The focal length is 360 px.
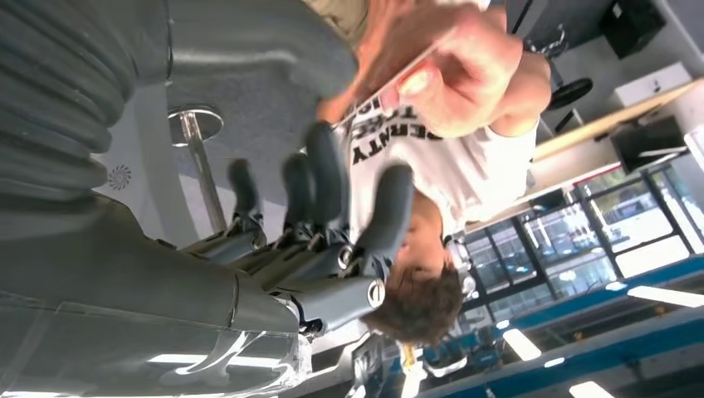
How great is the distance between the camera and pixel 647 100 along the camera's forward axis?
7.157 feet

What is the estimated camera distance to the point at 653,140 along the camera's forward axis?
235.4 cm

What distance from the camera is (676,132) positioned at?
2.31 m

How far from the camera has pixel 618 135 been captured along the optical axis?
2.44 metres

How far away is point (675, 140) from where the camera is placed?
2.31 m

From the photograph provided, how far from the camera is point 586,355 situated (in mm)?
3301

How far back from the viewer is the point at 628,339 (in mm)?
3212
